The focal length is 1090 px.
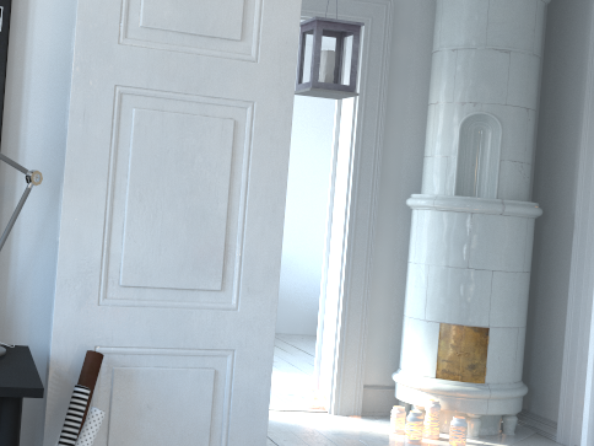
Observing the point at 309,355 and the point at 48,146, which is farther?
the point at 309,355

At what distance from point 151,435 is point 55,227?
2.12 ft

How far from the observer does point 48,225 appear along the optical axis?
307cm

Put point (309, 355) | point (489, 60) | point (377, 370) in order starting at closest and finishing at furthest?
point (489, 60) → point (377, 370) → point (309, 355)

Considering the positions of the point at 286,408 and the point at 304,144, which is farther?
the point at 304,144

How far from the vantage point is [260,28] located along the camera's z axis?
3.14 m

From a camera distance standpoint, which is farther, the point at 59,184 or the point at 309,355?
the point at 309,355

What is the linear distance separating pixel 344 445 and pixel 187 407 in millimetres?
2712

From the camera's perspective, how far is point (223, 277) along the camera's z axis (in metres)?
3.13

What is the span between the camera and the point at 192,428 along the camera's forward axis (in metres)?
3.09

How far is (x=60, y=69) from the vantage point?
306 centimetres

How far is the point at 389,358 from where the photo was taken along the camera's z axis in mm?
6654

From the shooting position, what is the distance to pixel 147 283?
9.90ft

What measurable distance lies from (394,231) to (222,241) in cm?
362

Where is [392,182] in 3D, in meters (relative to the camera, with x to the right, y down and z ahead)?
(0.57, -0.24, 6.62)

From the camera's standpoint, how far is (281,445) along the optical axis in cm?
551

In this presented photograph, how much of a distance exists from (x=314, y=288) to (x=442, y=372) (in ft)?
15.0

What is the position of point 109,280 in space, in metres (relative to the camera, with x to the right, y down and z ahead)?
(-0.52, 0.16, 2.98)

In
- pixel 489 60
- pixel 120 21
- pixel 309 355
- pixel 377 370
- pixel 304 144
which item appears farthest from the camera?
pixel 304 144

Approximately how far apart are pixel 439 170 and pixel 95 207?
11.9ft

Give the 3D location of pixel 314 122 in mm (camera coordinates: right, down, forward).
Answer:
(170, -981, 10642)

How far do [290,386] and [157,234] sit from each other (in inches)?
180

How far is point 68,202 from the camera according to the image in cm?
291
